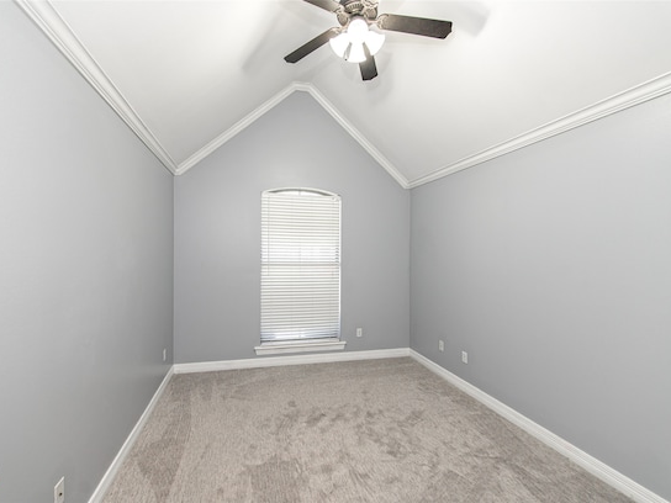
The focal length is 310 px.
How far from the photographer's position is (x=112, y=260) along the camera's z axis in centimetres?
187

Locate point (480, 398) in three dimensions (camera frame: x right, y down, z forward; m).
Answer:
(1.35, 1.39, 3.04)

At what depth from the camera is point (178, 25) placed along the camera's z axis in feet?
5.60

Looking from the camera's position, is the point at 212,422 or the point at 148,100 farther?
the point at 212,422

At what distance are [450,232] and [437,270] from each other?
1.62ft

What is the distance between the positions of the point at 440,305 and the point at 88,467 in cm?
331

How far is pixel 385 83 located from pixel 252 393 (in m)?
3.27

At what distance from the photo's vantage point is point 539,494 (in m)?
1.88

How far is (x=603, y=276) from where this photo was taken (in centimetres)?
209

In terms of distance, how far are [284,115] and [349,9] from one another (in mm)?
2251

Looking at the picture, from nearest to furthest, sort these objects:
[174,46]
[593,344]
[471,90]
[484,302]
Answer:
1. [174,46]
2. [593,344]
3. [471,90]
4. [484,302]

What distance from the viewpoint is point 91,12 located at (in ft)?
4.27

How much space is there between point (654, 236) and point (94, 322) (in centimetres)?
311

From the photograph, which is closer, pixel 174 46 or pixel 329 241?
pixel 174 46

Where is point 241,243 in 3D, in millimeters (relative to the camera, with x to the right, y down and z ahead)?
(-1141, -94, 3717)

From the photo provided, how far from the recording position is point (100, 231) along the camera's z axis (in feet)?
5.58

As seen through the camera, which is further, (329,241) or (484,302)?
(329,241)

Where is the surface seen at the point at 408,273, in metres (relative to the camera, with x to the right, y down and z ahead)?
(0.98, 0.30, 4.33)

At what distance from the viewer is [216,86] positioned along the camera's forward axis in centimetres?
255

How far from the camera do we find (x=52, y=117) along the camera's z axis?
127cm

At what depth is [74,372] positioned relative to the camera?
1436 mm

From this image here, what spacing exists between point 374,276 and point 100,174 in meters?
3.19

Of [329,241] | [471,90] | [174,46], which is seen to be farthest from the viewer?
[329,241]
